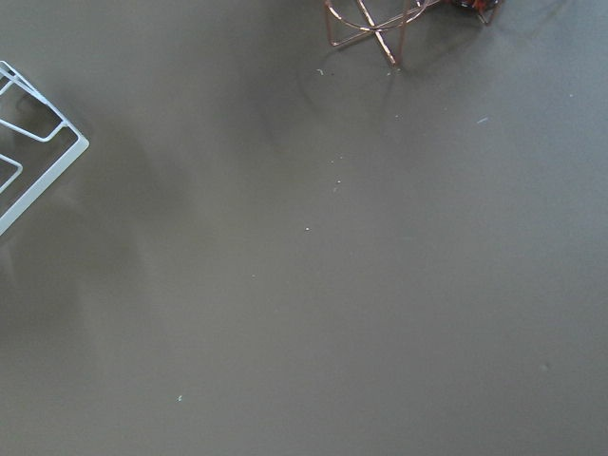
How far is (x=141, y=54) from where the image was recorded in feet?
1.402

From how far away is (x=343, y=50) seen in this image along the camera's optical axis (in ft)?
1.321

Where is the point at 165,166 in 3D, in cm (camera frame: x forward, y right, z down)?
(39.8, -12.5, -5.8)

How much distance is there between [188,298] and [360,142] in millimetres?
197

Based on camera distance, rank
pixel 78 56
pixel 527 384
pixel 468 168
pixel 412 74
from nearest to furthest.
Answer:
pixel 527 384, pixel 468 168, pixel 412 74, pixel 78 56

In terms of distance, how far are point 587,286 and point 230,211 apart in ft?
0.947

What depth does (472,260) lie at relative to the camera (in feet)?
1.140

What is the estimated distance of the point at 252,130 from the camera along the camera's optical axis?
39.6 cm

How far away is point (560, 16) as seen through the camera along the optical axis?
15.16 inches

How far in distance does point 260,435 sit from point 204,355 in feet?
0.247

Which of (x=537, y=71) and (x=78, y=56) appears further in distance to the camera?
(x=78, y=56)

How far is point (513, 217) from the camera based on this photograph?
352mm

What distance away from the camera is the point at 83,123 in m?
0.418

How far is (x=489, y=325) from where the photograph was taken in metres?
0.335

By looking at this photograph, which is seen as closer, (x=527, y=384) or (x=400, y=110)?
(x=527, y=384)

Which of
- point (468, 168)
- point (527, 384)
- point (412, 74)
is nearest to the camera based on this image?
point (527, 384)

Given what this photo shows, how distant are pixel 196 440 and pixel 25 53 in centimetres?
40.8

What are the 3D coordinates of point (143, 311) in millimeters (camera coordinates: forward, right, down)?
(372, -135, 68)

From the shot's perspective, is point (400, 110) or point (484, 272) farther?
point (400, 110)

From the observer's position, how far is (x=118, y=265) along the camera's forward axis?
1.258ft

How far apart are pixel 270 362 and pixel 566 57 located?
35.7 centimetres

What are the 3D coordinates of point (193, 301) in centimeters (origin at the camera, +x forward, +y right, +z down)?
(36.8, -9.2, 5.9)

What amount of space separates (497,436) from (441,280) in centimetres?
11.7
